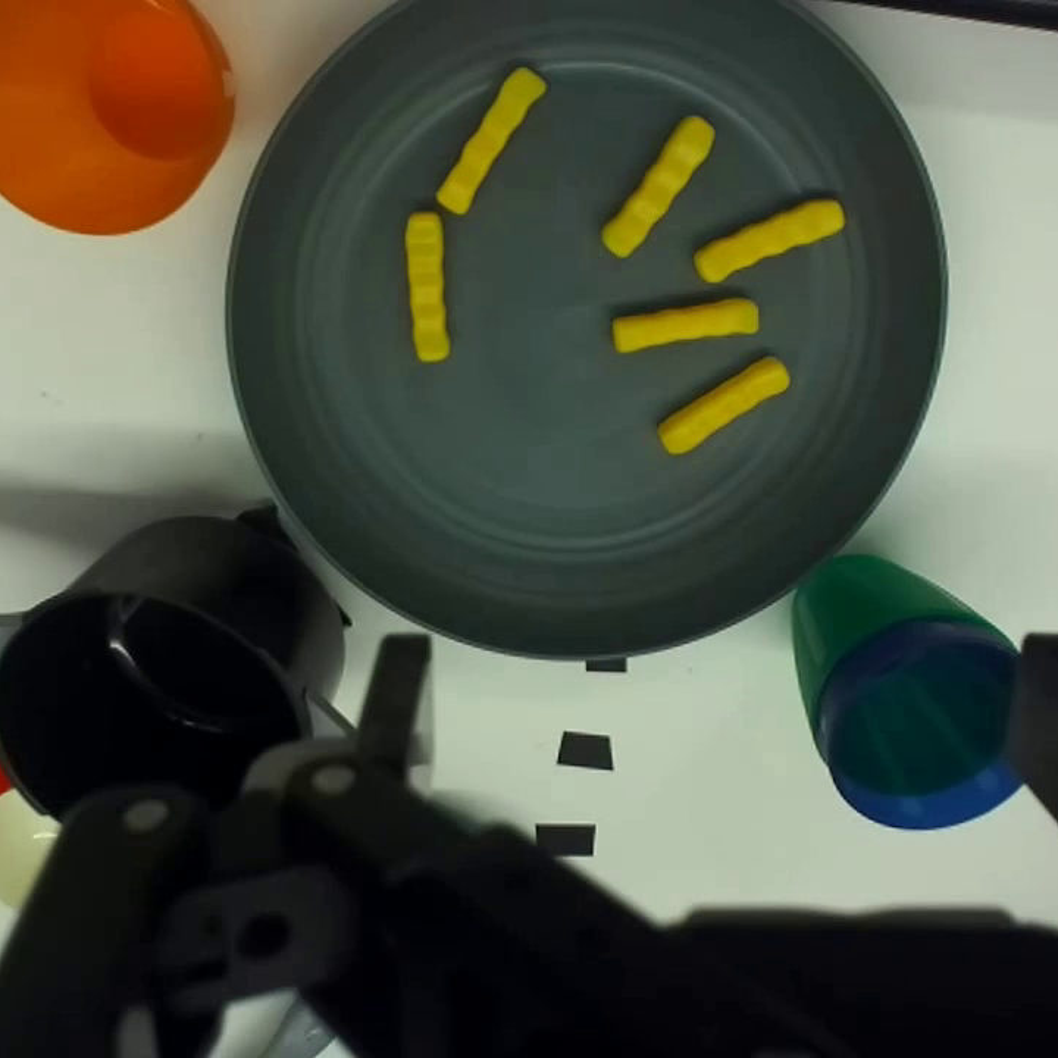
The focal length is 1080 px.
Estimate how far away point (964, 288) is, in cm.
40.1
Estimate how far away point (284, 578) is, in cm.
41.3
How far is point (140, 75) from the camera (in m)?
0.364
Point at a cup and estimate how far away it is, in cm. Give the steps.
Pixel: (905, 766)
Endpoints: (903, 569), (909, 828)
Size in pixels = √((909 - 903)² + (828 - 569)²) = 259 px
Actual size ≈ 9.5 cm
Distance = focal length · actual size / size in pixels = 1080 · 9.5 / 259 = 39.6 cm
